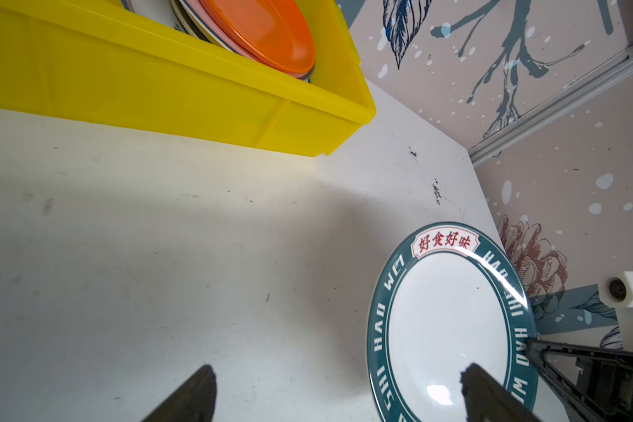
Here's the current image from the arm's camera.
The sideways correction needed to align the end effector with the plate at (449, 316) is 9.8 cm right.
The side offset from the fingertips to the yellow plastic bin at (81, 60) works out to 14.8 cm left.
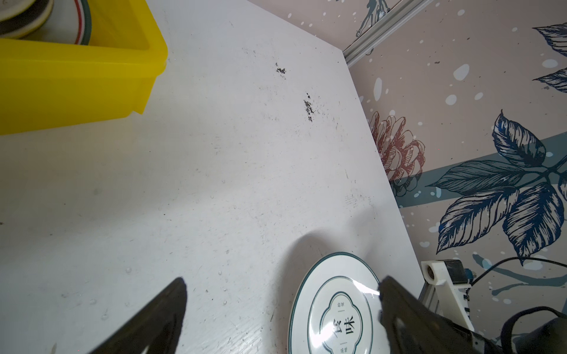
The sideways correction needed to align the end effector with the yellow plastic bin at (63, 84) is 13.7 cm left.
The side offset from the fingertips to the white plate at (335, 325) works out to 8.1 cm right.
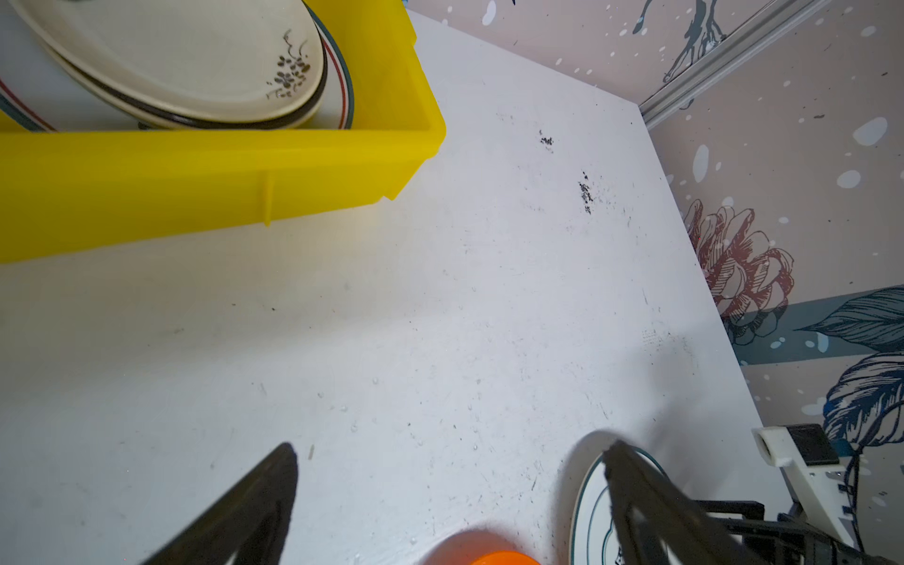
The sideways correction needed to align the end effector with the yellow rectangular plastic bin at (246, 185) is 10.9 cm left.
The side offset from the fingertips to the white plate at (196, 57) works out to 14.4 cm left.
